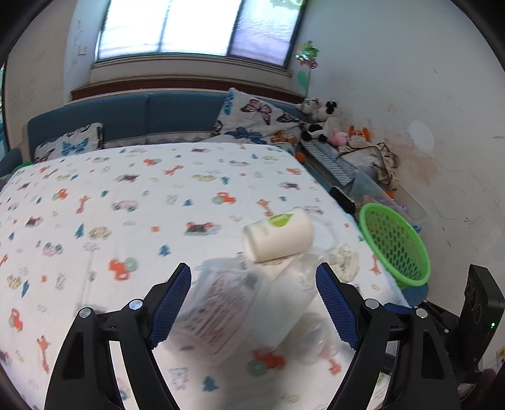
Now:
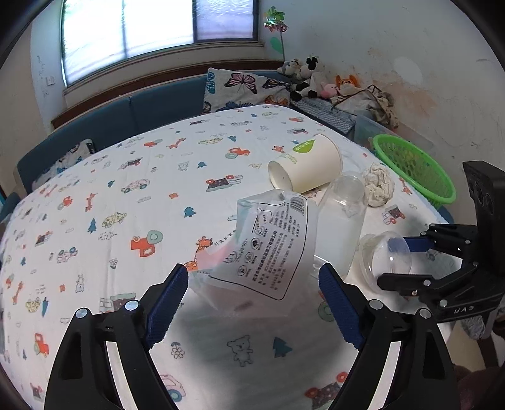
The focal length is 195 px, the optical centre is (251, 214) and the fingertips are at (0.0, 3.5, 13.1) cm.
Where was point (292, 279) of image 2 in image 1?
[227, 341]
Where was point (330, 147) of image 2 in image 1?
[304, 225]
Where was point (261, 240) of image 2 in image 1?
[208, 309]
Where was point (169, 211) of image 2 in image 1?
[148, 244]
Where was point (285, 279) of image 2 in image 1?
[222, 339]
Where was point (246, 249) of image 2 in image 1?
[195, 313]
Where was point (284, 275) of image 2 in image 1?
[222, 336]
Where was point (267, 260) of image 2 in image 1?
[209, 324]
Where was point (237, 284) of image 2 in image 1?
[183, 334]
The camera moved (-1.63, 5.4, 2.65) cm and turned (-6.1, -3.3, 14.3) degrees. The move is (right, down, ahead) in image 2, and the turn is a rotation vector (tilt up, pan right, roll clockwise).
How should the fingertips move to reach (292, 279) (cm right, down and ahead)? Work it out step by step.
Same point in image 1: (227, 341)
Lens distortion: too large to triangulate
Depth ≈ 13.5 cm
Right of the camera ≈ 3.0 cm
Down from the camera ≈ 4.8 cm
Offset = (right, down, depth) - fingertips = (3.0, 4.8, 13.5) - (0.0, 3.5, 13.1) = (3.0, 1.3, 0.4) cm
Between the fingers? maybe
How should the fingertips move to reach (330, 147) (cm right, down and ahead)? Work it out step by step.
Same point in image 1: (304, 225)
Lens distortion: too large to triangulate
Depth ≈ 22.6 cm
Right of the camera ≈ 10.1 cm
Down from the camera ≈ -8.6 cm
Offset = (right, down, depth) - fingertips = (10.1, -8.6, 22.6) - (0.0, 3.5, 13.1) = (10.1, -12.1, 9.5) cm
Between the fingers? no
